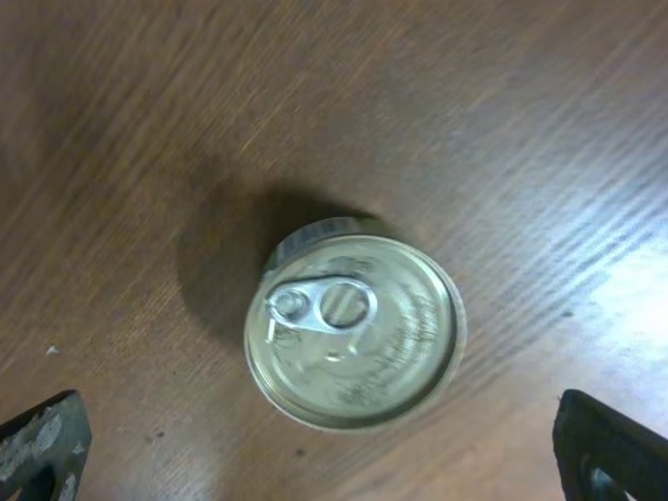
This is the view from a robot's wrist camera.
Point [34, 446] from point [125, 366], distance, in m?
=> 0.121
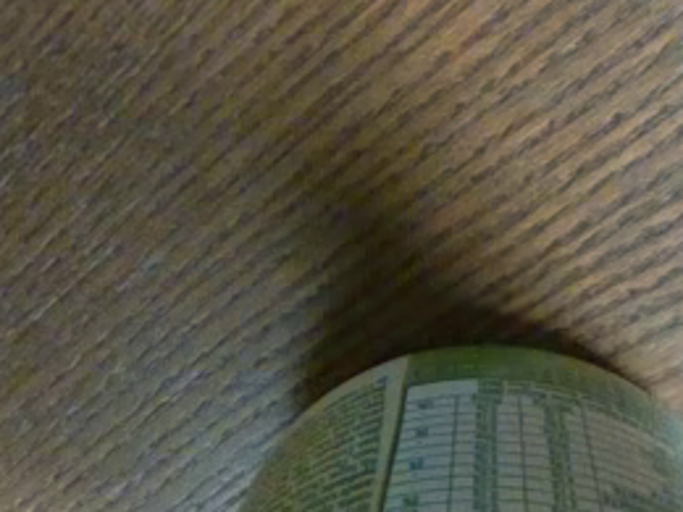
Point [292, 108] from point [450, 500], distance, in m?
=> 0.051
